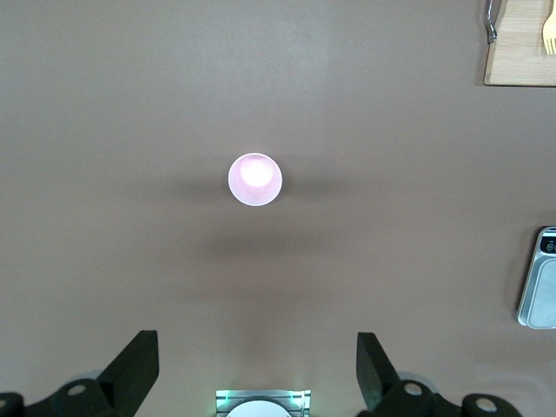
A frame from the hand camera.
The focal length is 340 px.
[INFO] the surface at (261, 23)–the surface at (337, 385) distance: 69.2 centimetres.
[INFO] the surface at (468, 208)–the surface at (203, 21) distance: 53.0 centimetres.
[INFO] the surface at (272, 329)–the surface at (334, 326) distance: 12.2 centimetres.
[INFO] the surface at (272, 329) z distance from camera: 65.4 centimetres.
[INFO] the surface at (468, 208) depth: 59.1 centimetres.
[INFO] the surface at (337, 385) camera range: 70.4 centimetres.
